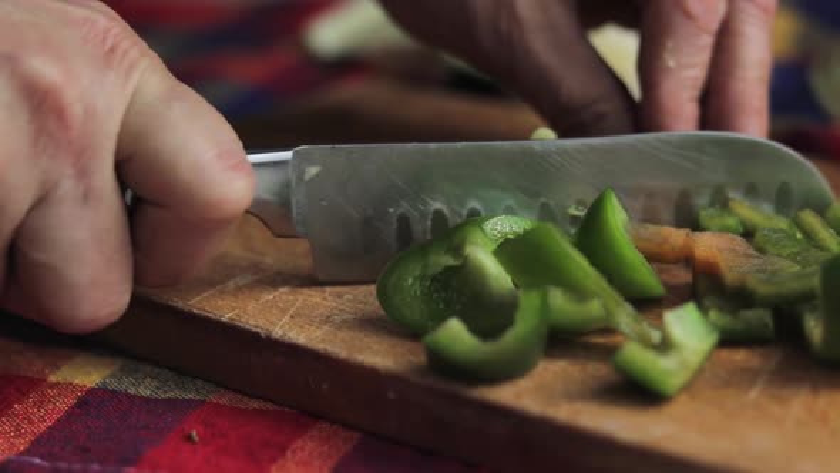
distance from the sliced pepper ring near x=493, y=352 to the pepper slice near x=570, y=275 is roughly 4.4 cm
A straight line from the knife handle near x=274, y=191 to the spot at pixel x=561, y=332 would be 10.8 cm long.
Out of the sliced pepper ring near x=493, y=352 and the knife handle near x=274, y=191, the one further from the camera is the knife handle.
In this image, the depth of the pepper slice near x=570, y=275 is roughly 49.3 cm.
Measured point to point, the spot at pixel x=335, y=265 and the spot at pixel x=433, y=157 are 4.7 cm apart.
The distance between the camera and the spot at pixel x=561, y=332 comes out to 49.0 cm.
